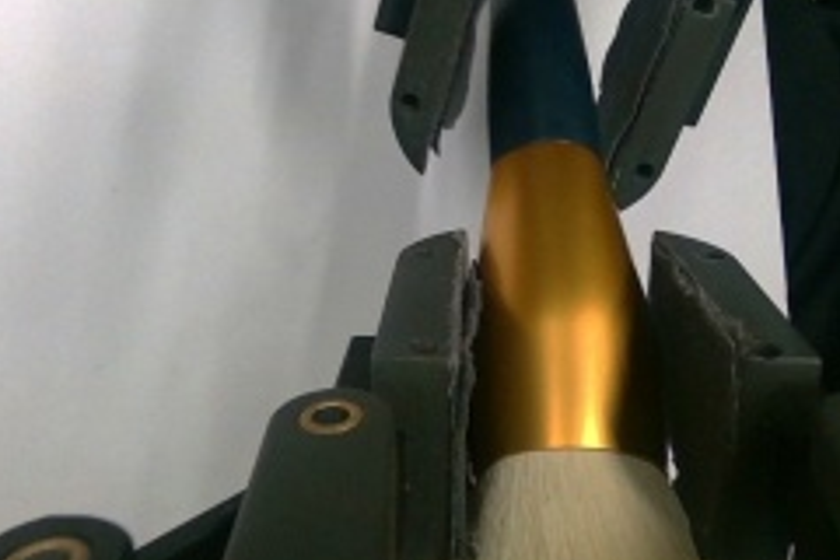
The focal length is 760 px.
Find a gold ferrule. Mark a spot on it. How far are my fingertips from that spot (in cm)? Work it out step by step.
Where the fingertips would meet: pixel (558, 299), depth ≈ 11.4 cm
Gold ferrule: pixel (568, 393), depth ≈ 7.3 cm
Forward = object depth - fingertip depth = 7.3 - 11.4 = -4.1 cm
Right of the fingertips ≈ -0.2 cm
Down from the fingertips ≈ 0.7 cm
Total distance = √(forward² + right² + down²) = √((-4.1)² + (-0.2)² + 0.7²) = 4.2 cm
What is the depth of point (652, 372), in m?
0.08
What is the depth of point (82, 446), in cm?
14.4
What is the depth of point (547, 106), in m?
0.10
